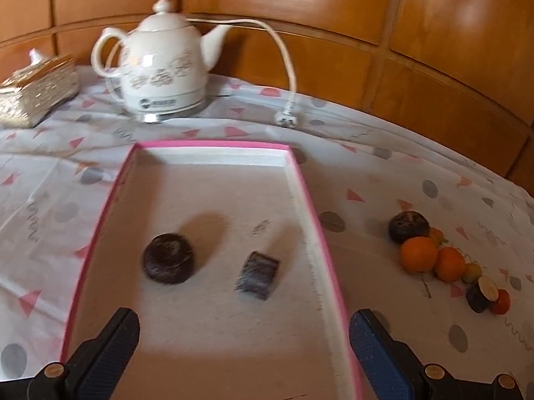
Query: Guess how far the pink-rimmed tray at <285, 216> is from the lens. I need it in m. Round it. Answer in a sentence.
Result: It's about 0.29 metres away.
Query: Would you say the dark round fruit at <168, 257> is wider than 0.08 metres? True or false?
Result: False
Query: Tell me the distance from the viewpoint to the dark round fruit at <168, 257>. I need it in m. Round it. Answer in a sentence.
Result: It's roughly 0.21 metres from the lens.
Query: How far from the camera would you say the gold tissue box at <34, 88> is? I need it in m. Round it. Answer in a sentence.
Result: The camera is 0.38 metres from the gold tissue box at <34, 88>.
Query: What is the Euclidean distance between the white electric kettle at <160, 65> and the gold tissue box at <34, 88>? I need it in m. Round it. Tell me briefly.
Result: Just about 0.27 metres.
